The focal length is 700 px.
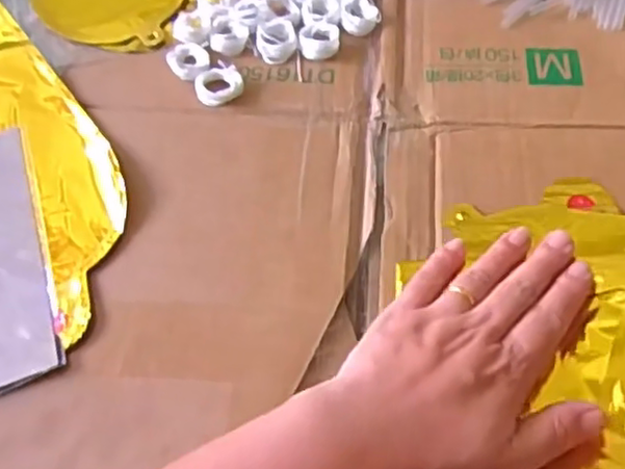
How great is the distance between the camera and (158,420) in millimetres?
354

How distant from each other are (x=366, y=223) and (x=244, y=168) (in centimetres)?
8.1

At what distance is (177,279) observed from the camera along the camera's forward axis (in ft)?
1.274

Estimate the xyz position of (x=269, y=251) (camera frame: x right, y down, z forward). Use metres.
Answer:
(-0.023, 0.009, 0.394)

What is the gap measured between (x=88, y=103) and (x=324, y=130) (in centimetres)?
15.9

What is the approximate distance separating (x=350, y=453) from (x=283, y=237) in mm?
150

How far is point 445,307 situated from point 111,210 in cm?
19.9

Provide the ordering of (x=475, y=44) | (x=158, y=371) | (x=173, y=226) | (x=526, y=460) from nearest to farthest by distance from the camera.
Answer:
(x=526, y=460) < (x=158, y=371) < (x=173, y=226) < (x=475, y=44)

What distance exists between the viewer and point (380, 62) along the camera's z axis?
45.9cm

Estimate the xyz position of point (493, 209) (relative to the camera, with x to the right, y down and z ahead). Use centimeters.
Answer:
(10.2, -1.4, 39.3)

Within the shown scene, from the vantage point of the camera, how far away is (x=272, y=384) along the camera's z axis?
35.8 centimetres

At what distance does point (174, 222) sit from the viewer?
0.407 metres

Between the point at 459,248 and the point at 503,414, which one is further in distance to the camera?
the point at 459,248

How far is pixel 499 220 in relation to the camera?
1.265 ft

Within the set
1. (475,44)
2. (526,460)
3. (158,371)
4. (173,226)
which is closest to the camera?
(526,460)

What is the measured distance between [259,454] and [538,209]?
21.4 centimetres

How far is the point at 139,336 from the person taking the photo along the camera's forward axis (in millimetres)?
377

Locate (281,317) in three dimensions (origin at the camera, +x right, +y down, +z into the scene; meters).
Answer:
(-0.016, 0.044, 0.375)

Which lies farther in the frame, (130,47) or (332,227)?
(130,47)

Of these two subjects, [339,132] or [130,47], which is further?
[130,47]

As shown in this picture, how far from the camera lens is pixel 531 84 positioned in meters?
0.435

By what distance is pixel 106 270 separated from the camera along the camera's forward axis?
0.399m

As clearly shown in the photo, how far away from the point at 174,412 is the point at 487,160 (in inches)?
8.78
